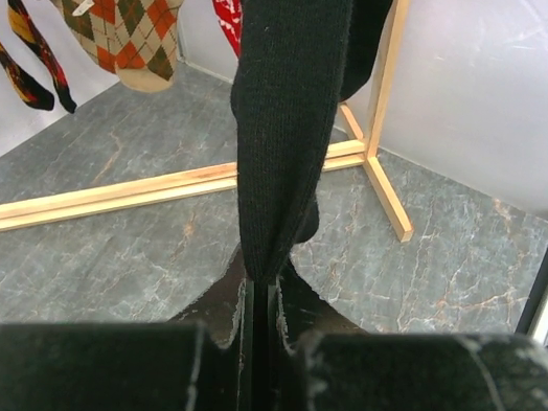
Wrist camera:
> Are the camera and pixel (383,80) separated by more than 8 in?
yes
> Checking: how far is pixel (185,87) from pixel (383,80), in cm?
Around 38.3 cm, point to point.
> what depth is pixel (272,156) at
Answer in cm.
Its depth is about 8.4 cm.
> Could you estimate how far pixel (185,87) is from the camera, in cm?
71.2 cm or so.
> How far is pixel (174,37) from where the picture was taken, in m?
The depth is 0.488 m.
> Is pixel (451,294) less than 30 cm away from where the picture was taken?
no
